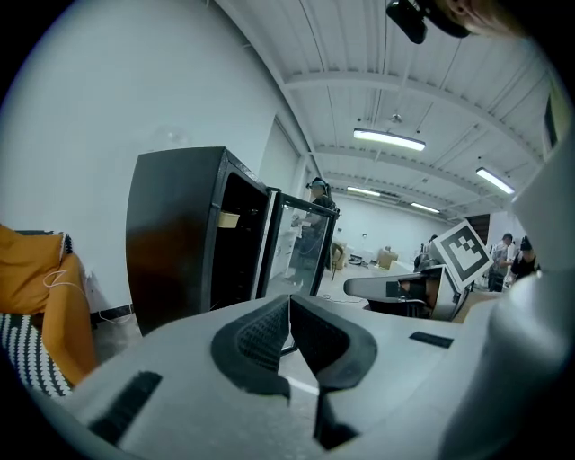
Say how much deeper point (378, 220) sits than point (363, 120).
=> 2.58 m
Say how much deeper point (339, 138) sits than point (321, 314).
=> 2.46 m
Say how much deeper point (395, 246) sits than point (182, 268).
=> 3.96 m
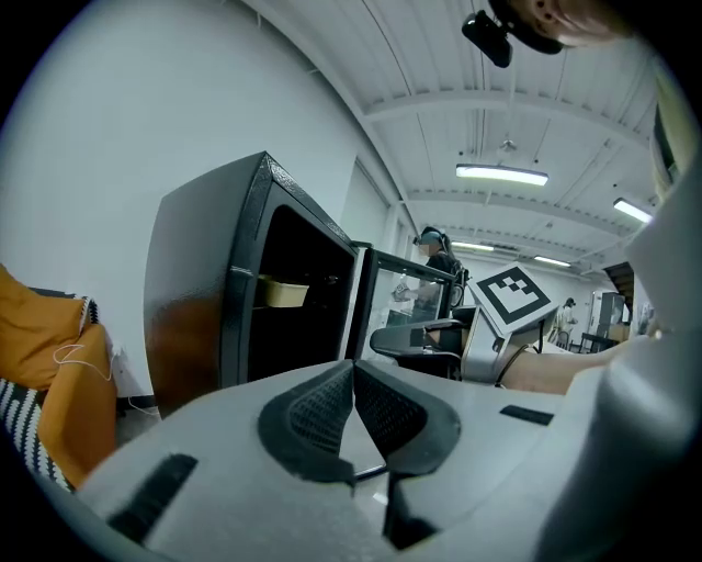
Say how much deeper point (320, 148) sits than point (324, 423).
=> 1.14 m
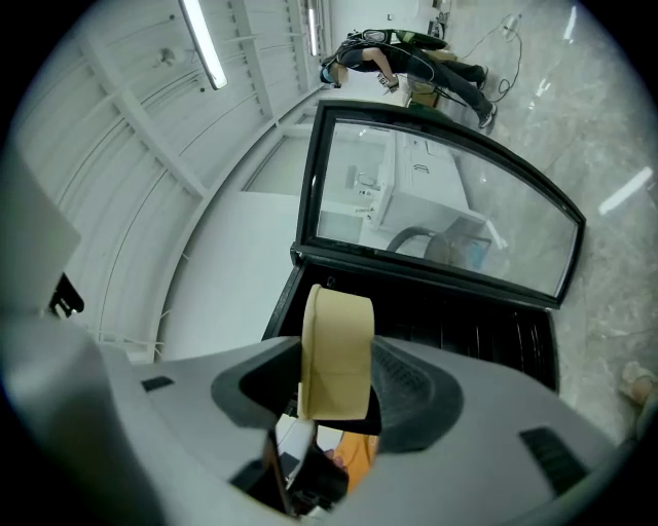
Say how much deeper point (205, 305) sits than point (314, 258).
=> 0.75 m
